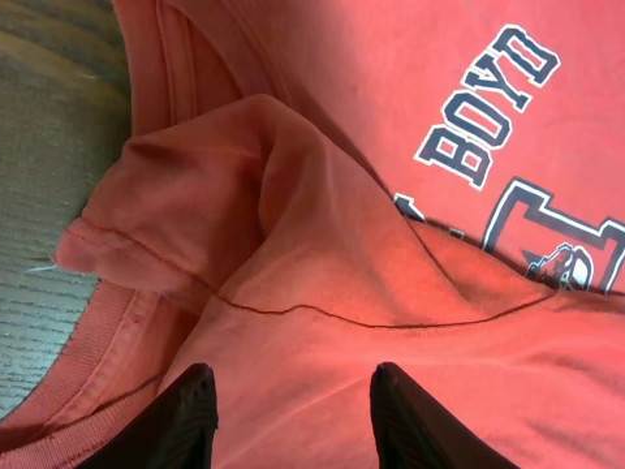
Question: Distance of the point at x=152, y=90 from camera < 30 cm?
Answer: yes

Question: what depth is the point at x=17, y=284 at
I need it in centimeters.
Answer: 15.3 cm

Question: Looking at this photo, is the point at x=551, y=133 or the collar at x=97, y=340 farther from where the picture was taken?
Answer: the point at x=551, y=133

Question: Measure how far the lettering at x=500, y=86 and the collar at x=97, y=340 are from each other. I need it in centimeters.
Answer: 22.6 cm

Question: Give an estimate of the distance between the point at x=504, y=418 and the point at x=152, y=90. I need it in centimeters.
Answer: 24.9 cm

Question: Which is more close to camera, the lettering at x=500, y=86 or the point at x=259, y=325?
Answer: the point at x=259, y=325

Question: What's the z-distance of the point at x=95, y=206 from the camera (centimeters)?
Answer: 15.2 cm

